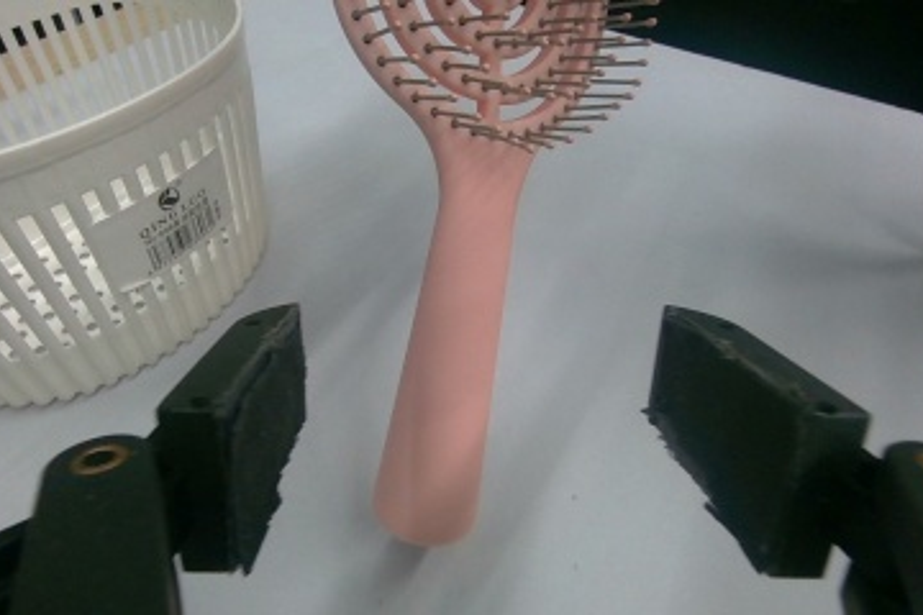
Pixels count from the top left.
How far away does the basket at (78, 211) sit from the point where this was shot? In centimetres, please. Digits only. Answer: 15
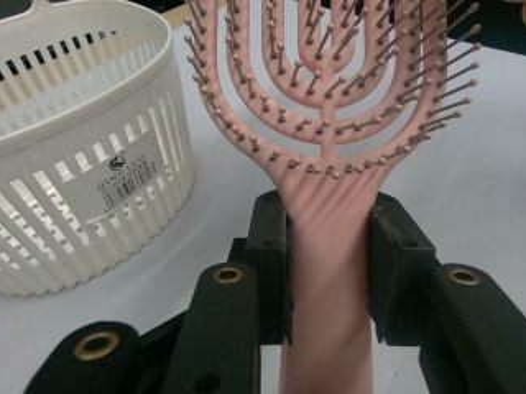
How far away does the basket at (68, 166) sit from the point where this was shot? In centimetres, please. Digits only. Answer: 15
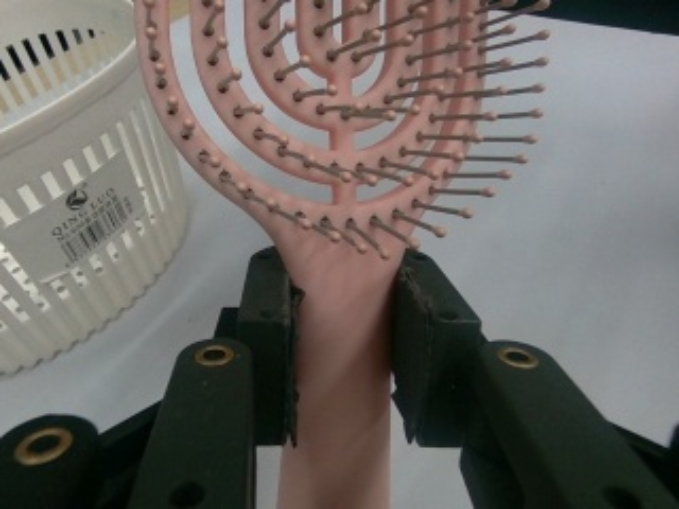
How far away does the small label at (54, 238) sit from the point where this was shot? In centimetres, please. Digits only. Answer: 16
